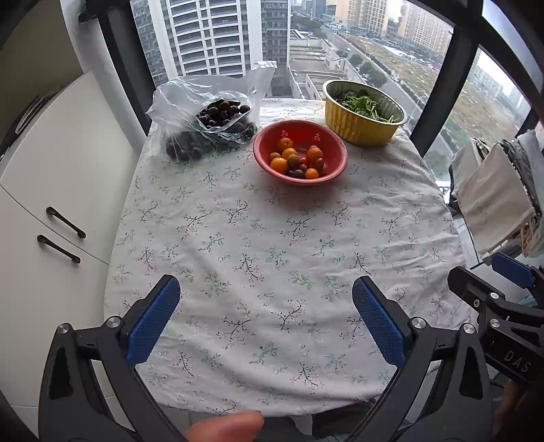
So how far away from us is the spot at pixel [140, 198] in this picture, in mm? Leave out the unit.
430
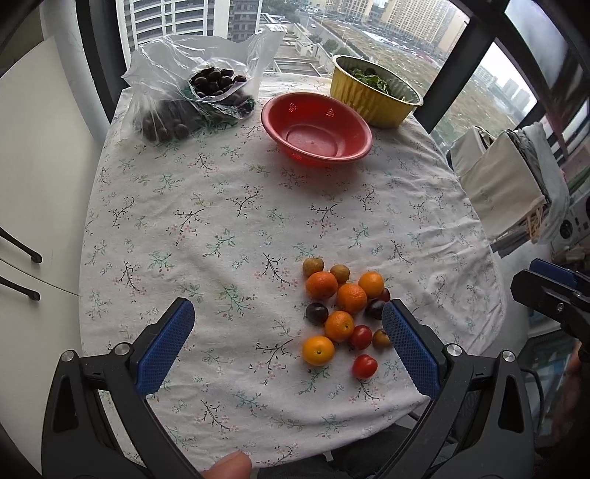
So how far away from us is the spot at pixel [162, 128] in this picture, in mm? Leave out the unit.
324
